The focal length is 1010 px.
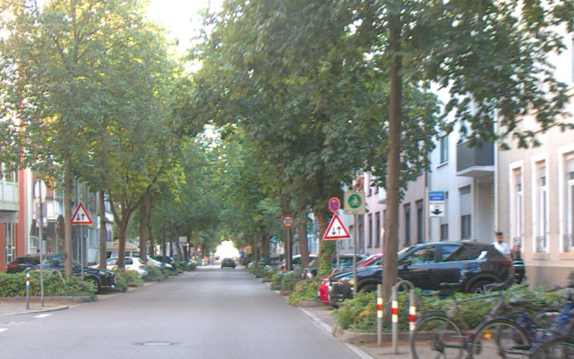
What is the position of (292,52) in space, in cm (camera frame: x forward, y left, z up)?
(1661, -10, 197)

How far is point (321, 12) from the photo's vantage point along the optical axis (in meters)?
15.8

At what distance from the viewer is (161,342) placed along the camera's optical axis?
16.7 metres

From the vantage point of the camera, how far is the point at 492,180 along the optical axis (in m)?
34.0

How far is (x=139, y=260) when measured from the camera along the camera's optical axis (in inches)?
2451

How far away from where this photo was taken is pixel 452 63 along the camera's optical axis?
14.8 m

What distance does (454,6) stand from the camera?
14.5m

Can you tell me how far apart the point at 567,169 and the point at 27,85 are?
16899 millimetres

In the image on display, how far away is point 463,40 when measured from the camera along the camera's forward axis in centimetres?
1542

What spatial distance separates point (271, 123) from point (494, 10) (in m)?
14.2

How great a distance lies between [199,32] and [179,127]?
12318 mm

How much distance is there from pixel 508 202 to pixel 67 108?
14.9 metres

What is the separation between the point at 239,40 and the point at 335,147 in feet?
36.1

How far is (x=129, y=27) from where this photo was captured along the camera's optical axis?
3466 centimetres

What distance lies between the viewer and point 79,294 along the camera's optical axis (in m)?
33.5

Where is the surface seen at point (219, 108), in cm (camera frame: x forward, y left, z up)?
(3019, 201, 200)

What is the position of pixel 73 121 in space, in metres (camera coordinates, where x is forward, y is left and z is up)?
(31.55, 6.64, 1.71)

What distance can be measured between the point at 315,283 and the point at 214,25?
1252cm
